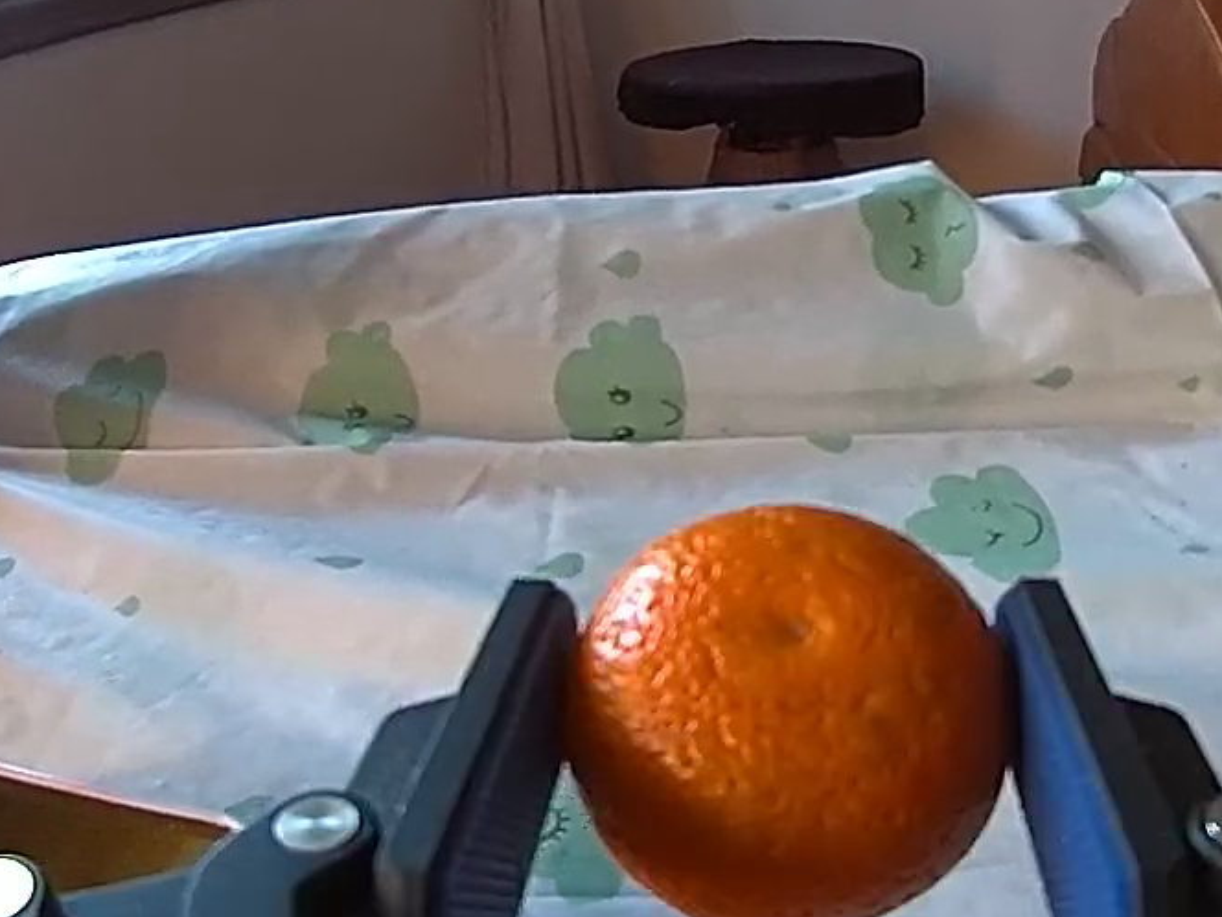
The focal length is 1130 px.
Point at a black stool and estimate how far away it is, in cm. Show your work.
Location: (777, 96)
Opposite edges: (625, 116), (923, 102)
Span in pixels = √((923 - 625)² + (116 - 102)²) = 298 px
Physical span ≈ 56.0 cm
Distance from the camera = focal length × physical span / span in pixels = 1130 × 56.0 / 298 = 212.3 cm
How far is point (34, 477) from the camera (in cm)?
32.7
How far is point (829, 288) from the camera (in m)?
0.400
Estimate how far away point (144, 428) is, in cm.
34.7
